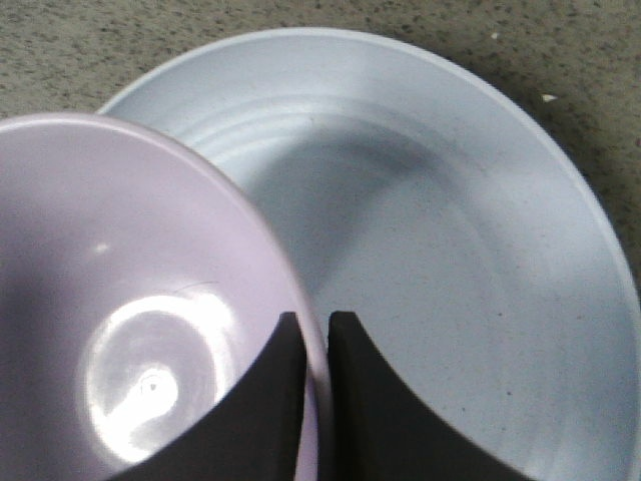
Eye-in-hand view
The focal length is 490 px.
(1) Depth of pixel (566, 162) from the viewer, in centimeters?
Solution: I'd estimate 14.9cm.
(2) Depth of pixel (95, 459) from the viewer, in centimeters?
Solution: I'd estimate 15.4cm.
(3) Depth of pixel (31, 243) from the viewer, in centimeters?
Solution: I'd estimate 14.7cm.
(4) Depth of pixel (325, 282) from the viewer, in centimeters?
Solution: I'd estimate 17.8cm.
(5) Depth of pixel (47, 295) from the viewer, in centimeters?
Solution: I'd estimate 15.6cm.
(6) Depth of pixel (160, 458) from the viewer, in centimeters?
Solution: I'd estimate 6.2cm.
